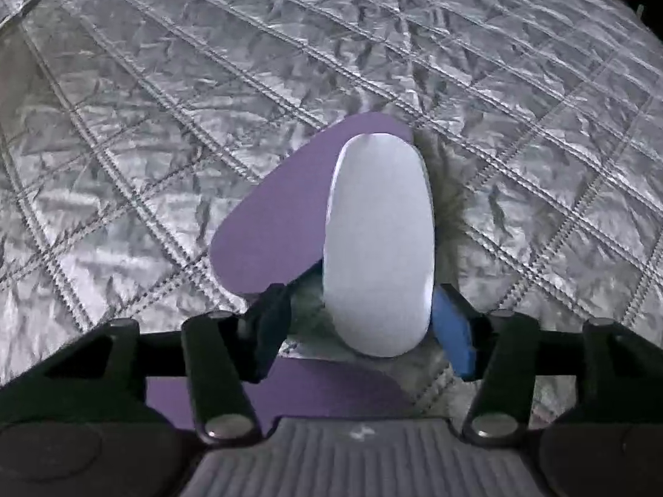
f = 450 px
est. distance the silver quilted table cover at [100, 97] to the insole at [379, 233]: 19.3cm.
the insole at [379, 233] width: 3.8cm.
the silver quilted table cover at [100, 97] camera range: 23.4cm.
